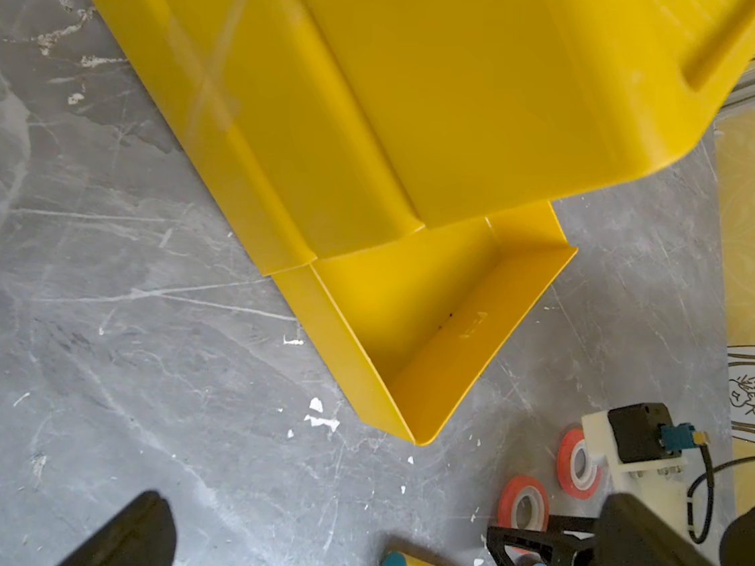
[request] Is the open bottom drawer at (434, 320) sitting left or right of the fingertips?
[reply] right
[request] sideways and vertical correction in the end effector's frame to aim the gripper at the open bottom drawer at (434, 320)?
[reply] 42 millimeters to the right, 97 millimeters down
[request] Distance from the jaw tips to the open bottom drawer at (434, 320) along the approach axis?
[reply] 218 millimeters
